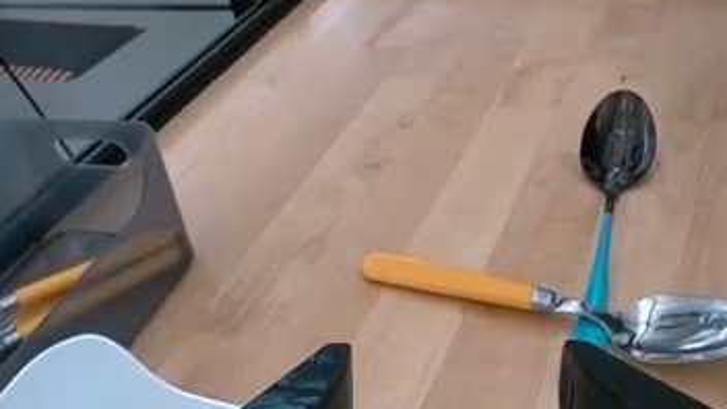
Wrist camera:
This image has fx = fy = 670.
Q: The light-blue handle near <597, 296> - right of the hand or not?
A: yes
Q: Project the fingertip-to-light-blue handle near <597, 296> vector onto the approach axis: how long is it? In mm, please. No need to be exact. Just the number.
A: 197
